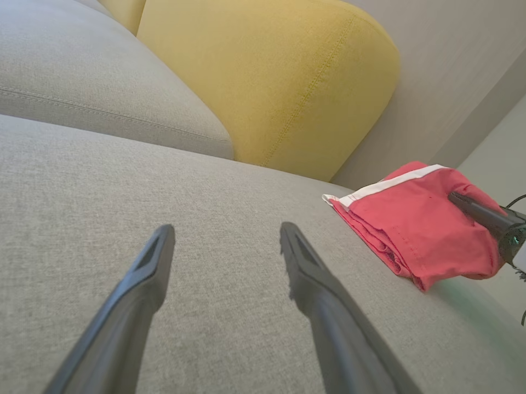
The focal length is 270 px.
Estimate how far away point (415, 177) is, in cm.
34.8
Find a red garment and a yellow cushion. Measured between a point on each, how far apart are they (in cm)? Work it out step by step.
Red garment: at (411, 230), depth ≈ 30.3 cm
Yellow cushion: at (269, 82), depth ≈ 58.7 cm
Difference in the image plane ≈ 32.5 cm
Depth difference = 58.7 - 30.3 = 28.4 cm
Distance = sqrt(difference in the image plane^2 + depth difference^2) = sqrt(32.5^2 + 28.4^2) = 43.2 cm
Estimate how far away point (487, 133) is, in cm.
71.4
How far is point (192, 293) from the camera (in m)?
0.14
